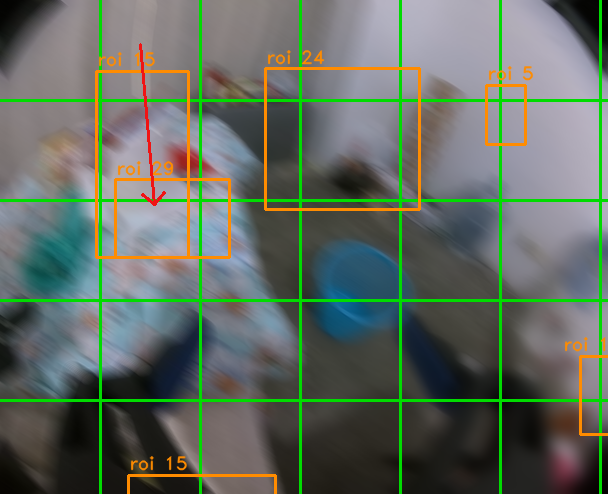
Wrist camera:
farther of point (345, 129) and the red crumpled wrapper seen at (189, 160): point (345, 129)
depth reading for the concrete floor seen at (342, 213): 112.1 cm
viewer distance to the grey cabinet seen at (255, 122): 100.4 cm
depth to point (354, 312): 76.0 cm
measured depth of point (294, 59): 108.8 cm
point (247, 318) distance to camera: 19.0 cm
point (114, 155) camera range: 16.9 cm
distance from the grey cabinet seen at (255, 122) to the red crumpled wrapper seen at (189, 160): 87.8 cm
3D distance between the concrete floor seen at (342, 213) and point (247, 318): 99.3 cm
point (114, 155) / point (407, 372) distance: 86.7 cm
